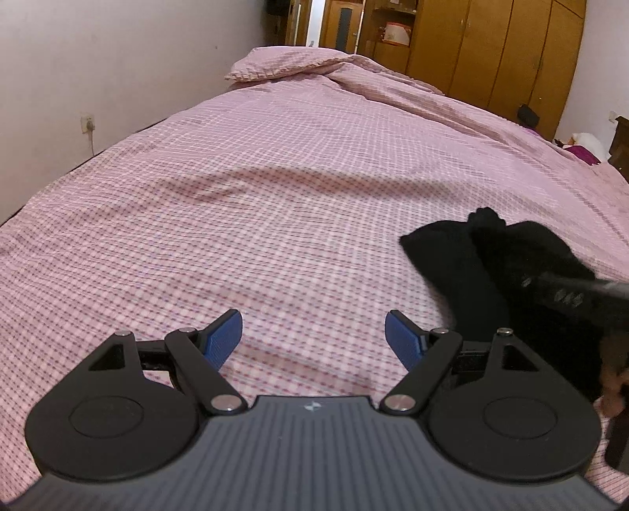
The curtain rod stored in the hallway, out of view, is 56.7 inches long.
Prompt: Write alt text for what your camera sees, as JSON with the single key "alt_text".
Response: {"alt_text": "A gripper with blue-tipped fingers in front of a bed with a crumpled black cloth on it, with wooden cupboards in the background"}

Prompt: Judging by depth only, is the bedspread at x=275, y=197 nearer to the viewer than the white wall at x=98, y=79?
Response: yes

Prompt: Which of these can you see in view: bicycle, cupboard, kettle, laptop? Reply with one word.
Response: Cupboard

Prompt: Estimate the distance between the camera and the point at x=291, y=63. I need it in cm. A rough figure will do.
Response: About 80cm.

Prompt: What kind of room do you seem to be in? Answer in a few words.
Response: A bedroom

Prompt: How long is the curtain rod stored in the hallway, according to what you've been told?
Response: The curtain rod in the hallway is 56.7 inches long.

